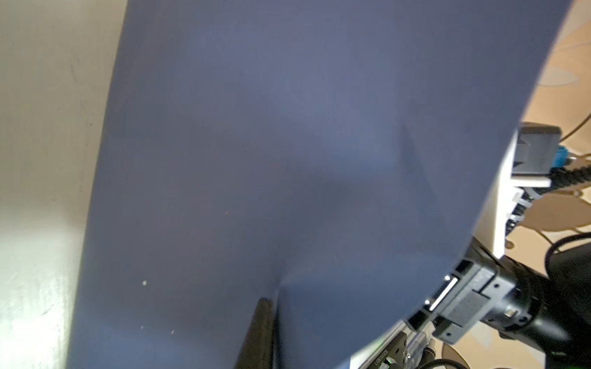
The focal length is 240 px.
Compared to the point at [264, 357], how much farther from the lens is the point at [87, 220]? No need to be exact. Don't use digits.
six centimetres
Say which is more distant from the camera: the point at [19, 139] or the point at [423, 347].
the point at [423, 347]
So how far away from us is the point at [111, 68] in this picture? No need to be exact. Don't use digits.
thirteen centimetres
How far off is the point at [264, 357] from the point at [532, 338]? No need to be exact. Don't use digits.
twenty-five centimetres
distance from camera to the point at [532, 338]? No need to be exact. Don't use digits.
twenty centimetres
